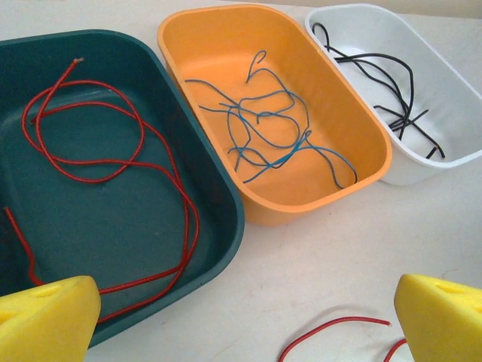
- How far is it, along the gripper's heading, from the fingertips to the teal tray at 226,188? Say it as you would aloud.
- Twelve centimetres.
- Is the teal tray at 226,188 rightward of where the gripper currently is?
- No.
